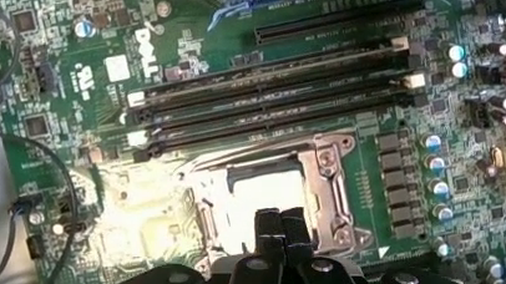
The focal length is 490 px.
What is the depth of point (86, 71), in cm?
27.4
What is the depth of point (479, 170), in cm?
27.1
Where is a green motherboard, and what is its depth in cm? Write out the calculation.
Location: (201, 107)
Edges: (22, 134), (497, 15)
Apparent span = sqrt((497 - 22)**2 + (134 - 15)**2) = 490 px
Real span ~ 27.2 cm
Depth = focal length * real span / apparent span = 490 * 27.2 / 490 = 27.2 cm
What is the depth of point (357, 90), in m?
0.27
